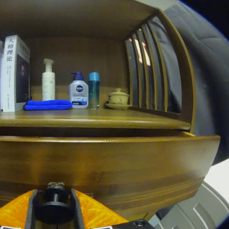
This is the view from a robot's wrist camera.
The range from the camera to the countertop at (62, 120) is 20 centimeters.
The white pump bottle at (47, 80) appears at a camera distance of 41 centimeters.
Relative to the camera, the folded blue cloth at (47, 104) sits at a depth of 36 centimeters.
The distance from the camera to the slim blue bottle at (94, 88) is 47 centimeters.
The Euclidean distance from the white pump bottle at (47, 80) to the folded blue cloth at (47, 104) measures 11 centimeters.
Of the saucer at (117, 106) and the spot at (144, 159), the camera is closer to the spot at (144, 159).
